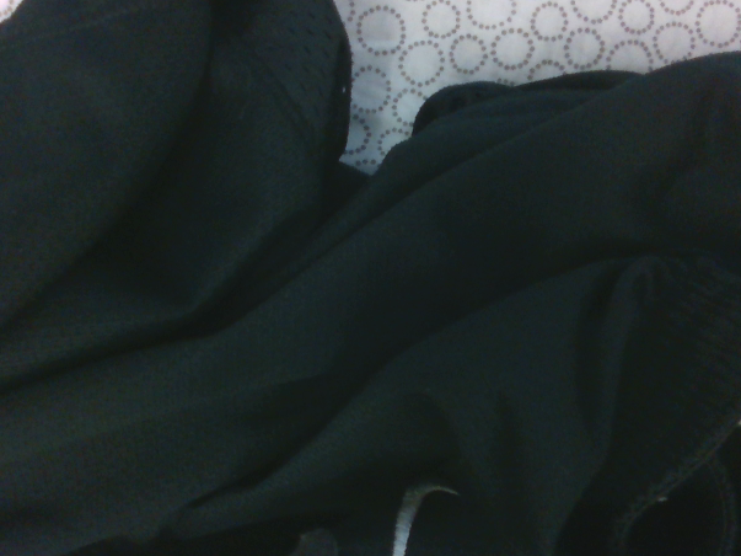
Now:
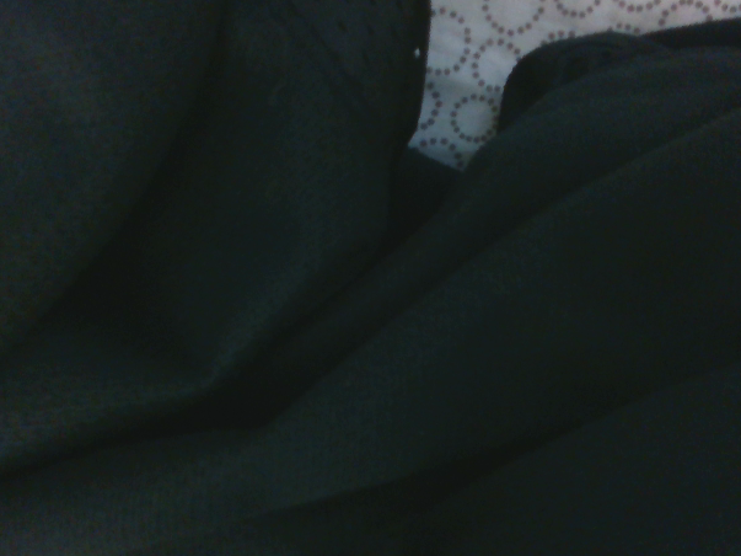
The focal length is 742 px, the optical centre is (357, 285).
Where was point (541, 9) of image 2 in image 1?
[441, 68]
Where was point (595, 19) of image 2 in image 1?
[481, 75]
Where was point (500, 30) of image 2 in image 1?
[412, 82]
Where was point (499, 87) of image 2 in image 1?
[411, 123]
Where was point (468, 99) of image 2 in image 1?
[390, 131]
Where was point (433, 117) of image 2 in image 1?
[365, 144]
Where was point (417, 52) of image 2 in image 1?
[343, 89]
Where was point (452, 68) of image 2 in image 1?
[378, 108]
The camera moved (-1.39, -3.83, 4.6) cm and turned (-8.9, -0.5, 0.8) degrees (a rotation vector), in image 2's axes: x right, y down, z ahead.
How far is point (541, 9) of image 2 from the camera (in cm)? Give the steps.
Match in image 1: (441, 68)
Lens distortion: small
With the camera's turn undone = (441, 68) rotated by (8.9, 0.5, -0.8) degrees = (449, -66)
Shift in x = 449 - 541 = -92 px
Pixels from centre = 449 - 357 = 92 px
Depth = (focal length × move right - pixels from centre × move ahead) / shift = (742 × (-1.39) - 92 × 4.6) / (-92) = (-1031.38 - 423.2) / (-92) = -1454.58 / (-92) = 15.8 cm
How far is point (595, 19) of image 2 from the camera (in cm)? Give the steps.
Match in image 1: (481, 75)
Lens distortion: small
With the camera's turn undone = (481, 75) rotated by (8.9, 0.5, -0.8) degrees = (491, -59)
Shift in x = 491 - 595 = -104 px
Pixels from centre = 491 - 357 = 134 px
Depth = (focal length × move right - pixels from centre × move ahead) / shift = (742 × (-1.39) - 134 × 4.6) / (-104) = (-1031.38 - 616.4) / (-104) = -1647.78 / (-104) = 15.8 cm
